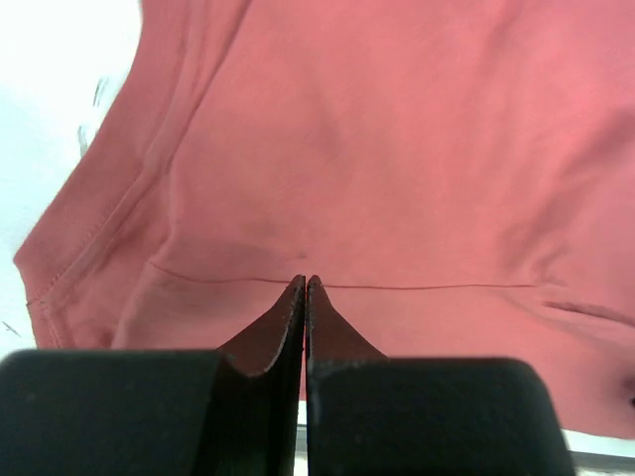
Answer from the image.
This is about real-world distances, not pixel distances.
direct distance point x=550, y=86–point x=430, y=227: 3.3 inches
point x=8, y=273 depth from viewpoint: 6.1 inches
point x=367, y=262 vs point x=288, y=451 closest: Point x=288, y=451
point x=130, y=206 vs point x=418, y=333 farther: Point x=418, y=333
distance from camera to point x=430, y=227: 7.4 inches
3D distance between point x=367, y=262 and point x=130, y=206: 4.2 inches
